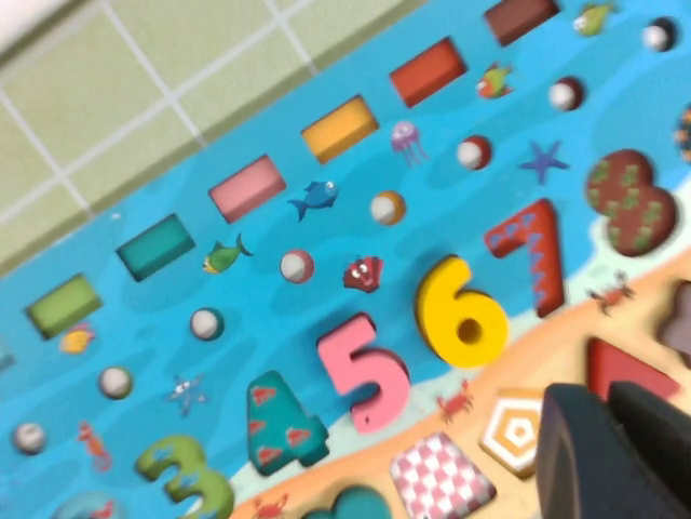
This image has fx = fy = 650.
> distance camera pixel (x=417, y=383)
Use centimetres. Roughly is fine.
24
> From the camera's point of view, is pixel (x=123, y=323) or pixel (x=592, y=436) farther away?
pixel (x=123, y=323)
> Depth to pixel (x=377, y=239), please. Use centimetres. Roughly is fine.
23
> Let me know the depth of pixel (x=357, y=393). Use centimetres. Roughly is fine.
24
